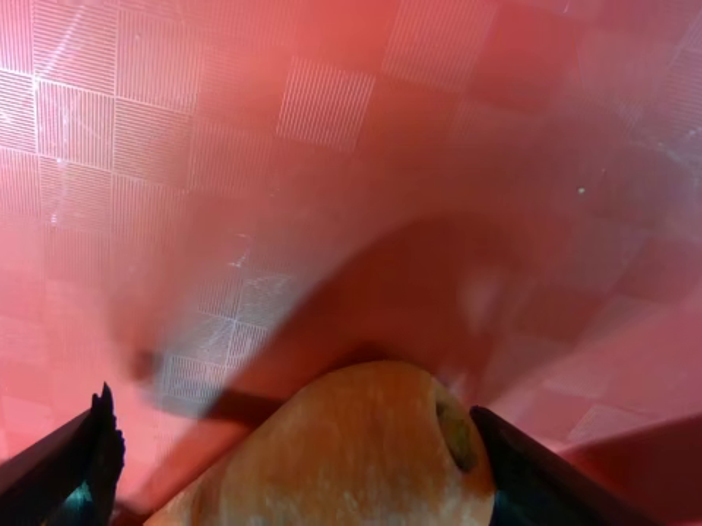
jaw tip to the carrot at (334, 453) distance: 2.3 cm
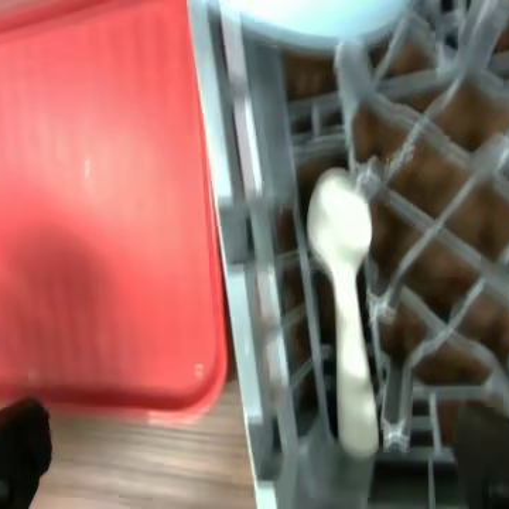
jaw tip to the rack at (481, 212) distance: 20.7 cm
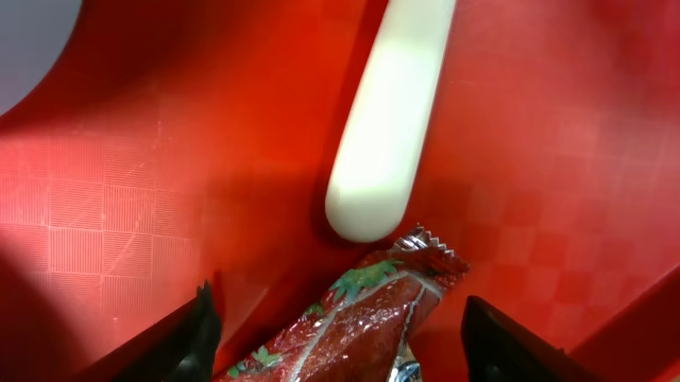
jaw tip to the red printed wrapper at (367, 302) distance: 1.1 cm
